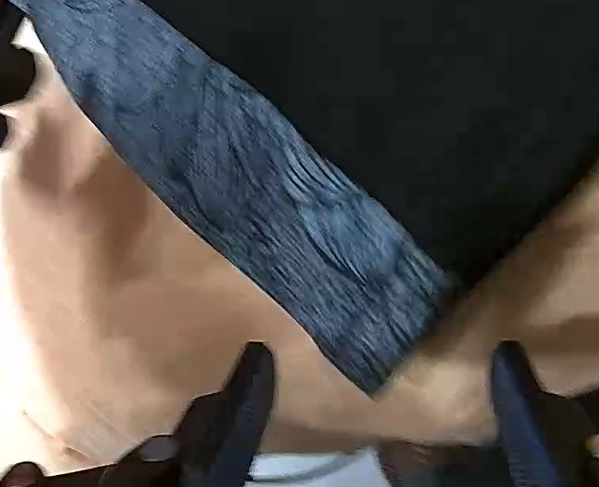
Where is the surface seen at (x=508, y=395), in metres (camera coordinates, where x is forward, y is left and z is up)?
(0.088, -0.041, -0.031)

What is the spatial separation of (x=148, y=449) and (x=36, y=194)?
0.17m

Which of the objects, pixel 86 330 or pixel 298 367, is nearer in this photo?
pixel 298 367

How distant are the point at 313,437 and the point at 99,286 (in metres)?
0.10

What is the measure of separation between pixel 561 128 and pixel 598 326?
2.01 inches

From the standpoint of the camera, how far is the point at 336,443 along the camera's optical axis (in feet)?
0.50

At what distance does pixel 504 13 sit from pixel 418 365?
91 millimetres

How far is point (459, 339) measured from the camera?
0.389ft

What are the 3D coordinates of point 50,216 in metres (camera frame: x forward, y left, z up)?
(0.203, 0.115, 0.011)

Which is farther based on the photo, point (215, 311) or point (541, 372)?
point (215, 311)

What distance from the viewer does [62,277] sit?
203mm

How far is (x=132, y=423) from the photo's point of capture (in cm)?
19.6

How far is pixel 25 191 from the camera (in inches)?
8.50

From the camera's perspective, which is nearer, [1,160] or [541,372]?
[541,372]

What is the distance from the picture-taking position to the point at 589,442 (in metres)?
0.07

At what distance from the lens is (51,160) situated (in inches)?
7.98

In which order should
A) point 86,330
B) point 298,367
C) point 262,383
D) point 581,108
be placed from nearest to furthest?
point 581,108, point 262,383, point 298,367, point 86,330

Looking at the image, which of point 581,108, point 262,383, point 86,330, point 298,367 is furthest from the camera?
point 86,330

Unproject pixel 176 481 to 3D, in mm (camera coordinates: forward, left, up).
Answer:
(73, 22, -39)

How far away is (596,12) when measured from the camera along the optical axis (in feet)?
0.24

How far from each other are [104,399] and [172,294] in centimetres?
7.4

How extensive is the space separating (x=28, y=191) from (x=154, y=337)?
0.351 ft

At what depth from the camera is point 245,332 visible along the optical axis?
0.15 m
